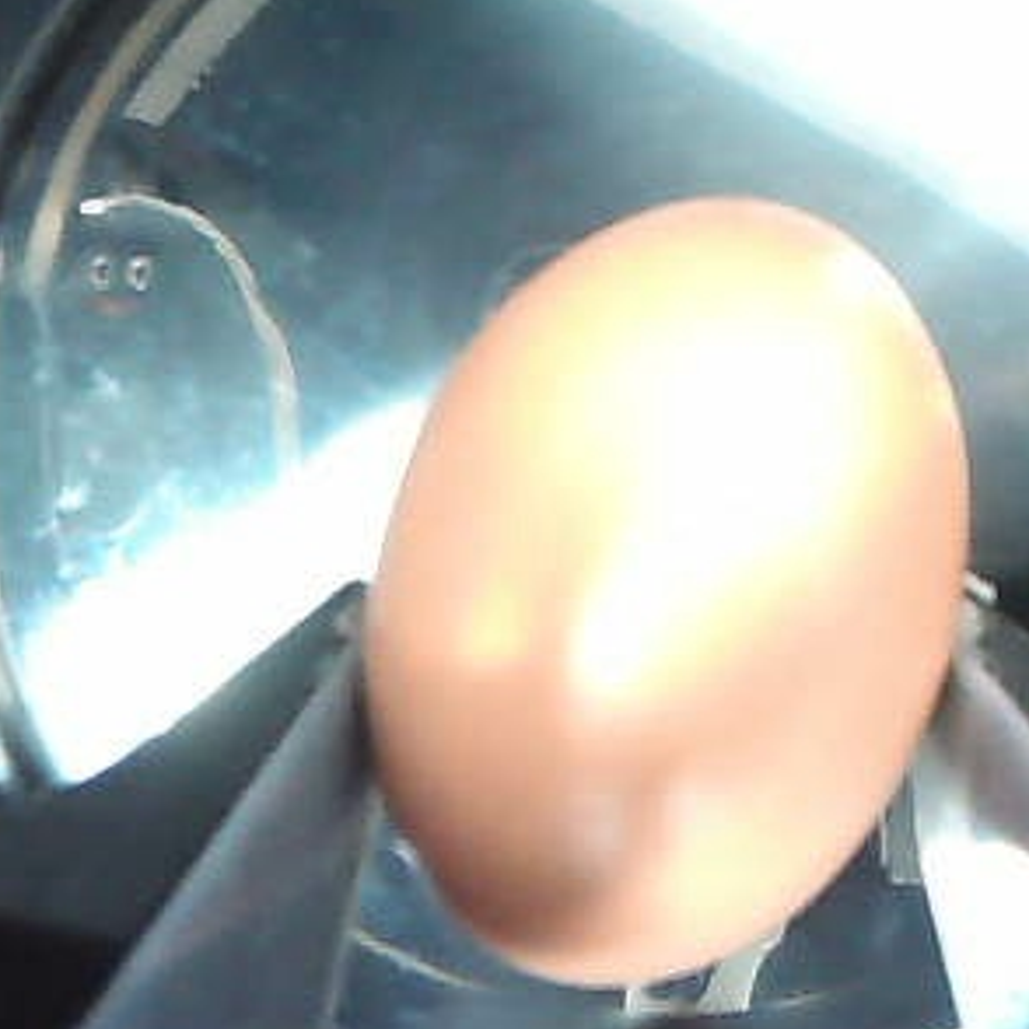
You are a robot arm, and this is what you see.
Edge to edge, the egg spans 4.0 cm.
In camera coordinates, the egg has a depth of 9.7 cm.
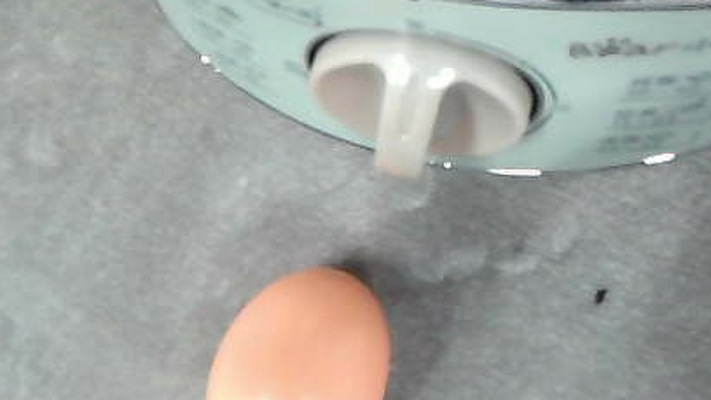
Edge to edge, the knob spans 3.6 cm.
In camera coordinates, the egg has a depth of 18.6 cm.
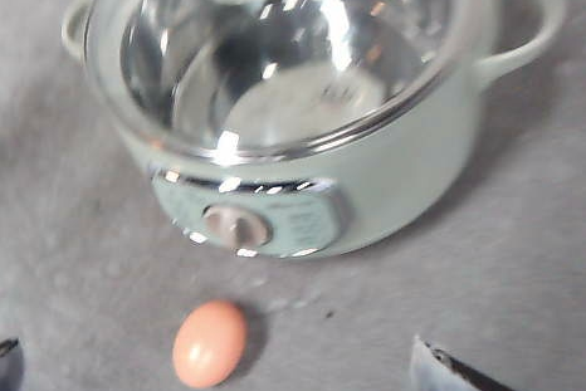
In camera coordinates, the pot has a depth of 45.0 cm.
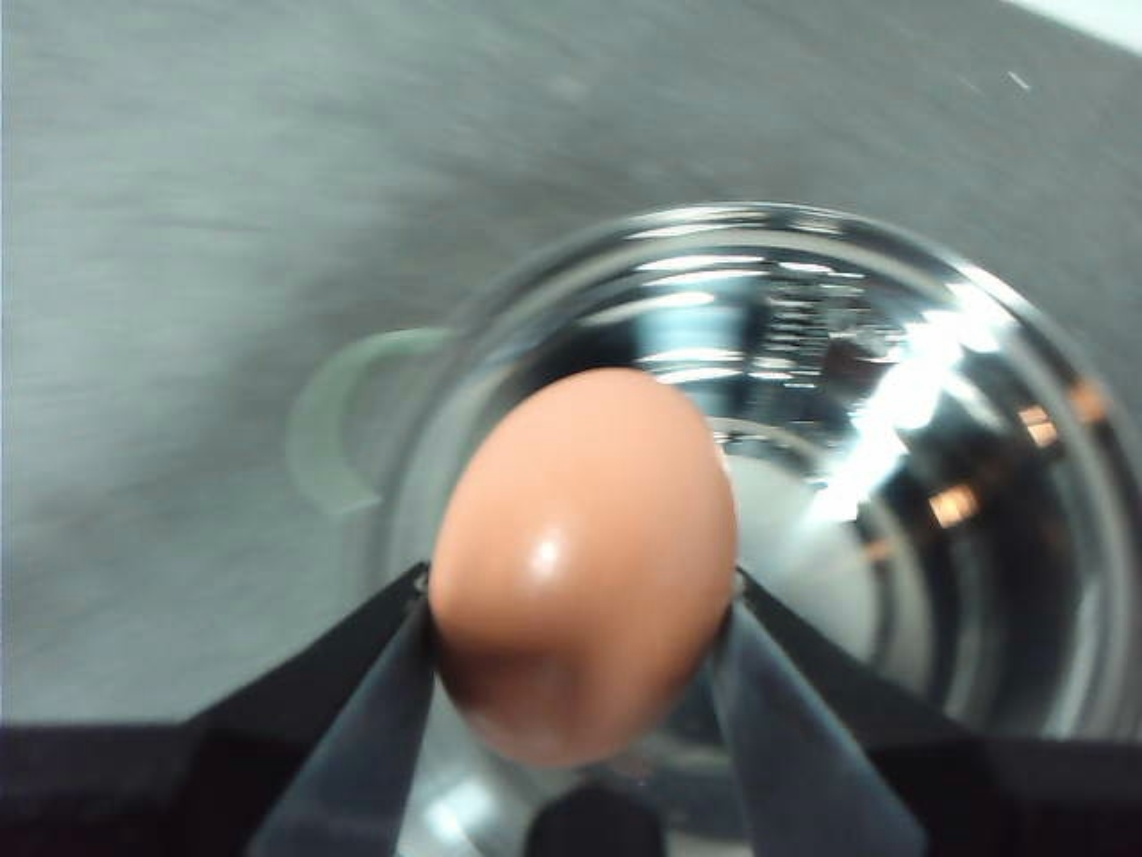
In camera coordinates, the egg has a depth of 9.8 cm.
